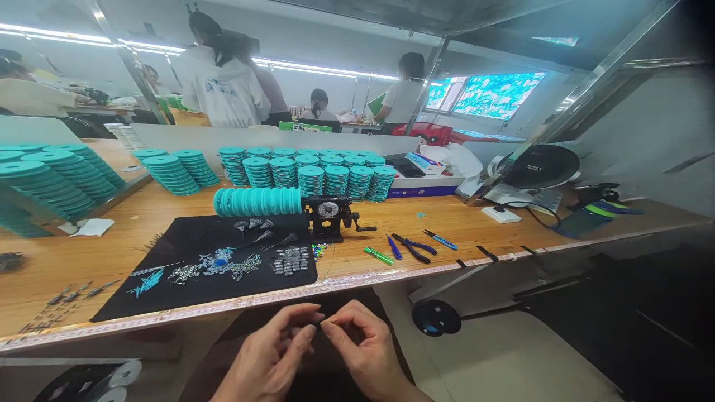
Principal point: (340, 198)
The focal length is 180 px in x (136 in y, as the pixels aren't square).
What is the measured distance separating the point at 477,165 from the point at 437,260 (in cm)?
67.8

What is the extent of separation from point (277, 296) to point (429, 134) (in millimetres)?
1334

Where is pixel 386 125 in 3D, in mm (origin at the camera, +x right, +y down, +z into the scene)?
(508, -1074, 1955)

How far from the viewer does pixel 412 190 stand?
0.713 m

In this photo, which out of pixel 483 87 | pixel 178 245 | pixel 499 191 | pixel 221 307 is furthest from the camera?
pixel 483 87

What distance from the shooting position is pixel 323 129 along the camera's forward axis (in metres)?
1.163

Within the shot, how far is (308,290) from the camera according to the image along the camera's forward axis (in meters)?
0.356

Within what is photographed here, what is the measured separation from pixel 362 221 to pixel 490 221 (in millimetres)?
488

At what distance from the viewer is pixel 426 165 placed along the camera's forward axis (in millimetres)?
671

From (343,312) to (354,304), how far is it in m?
0.027

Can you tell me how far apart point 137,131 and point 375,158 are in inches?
40.91

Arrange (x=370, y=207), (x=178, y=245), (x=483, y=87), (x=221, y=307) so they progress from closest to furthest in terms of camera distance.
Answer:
1. (x=221, y=307)
2. (x=178, y=245)
3. (x=370, y=207)
4. (x=483, y=87)

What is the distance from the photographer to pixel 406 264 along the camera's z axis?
1.428ft

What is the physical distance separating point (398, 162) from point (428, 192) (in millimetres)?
522

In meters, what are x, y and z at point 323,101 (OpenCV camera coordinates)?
(-0.169, -1.263, 1.720)

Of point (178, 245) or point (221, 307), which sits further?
point (178, 245)

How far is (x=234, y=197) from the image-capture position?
340 millimetres

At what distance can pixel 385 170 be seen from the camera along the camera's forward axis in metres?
0.610

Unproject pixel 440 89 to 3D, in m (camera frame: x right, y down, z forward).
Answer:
(1.575, -2.264, 2.753)

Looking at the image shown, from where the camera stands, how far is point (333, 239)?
476 millimetres

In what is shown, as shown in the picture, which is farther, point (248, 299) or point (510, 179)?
point (510, 179)

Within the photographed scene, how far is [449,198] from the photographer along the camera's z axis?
77.2 centimetres

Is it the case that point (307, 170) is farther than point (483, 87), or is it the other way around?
point (483, 87)
